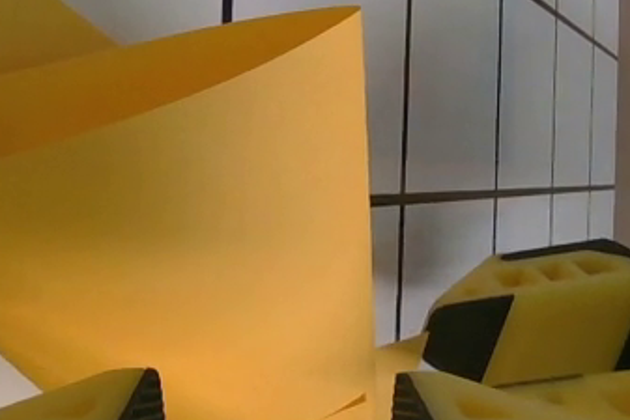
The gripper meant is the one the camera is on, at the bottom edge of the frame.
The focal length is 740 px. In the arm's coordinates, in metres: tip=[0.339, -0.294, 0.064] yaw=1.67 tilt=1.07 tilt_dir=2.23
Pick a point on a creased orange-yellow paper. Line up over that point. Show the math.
Creased orange-yellow paper: pixel (156, 206)
Where the gripper would land: (63, 354)
Offset right in the picture ≈ 0.002 m
Offset up in the picture ≈ 0.024 m
Picture right, in the arm's axes = (cos(yaw), sin(yaw)) = (cos(1.67), sin(1.67)) = (-0.099, 0.995)
Picture up, in the arm's axes = (-sin(yaw), cos(yaw)) = (-0.995, -0.099)
Move = offset right · picture right + offset up · picture up = 0.002 · (-0.099, 0.995) + 0.024 · (-0.995, -0.099) = (-0.024, 0.000) m
New position = tip + move = (0.339, -0.294) + (-0.024, 0.000) = (0.315, -0.294) m
Distance to move = √((-0.024)² + 0.000²) = 0.024 m
Lined up already (within 0.02 m)? 0.024 ≥ 0.02, so no
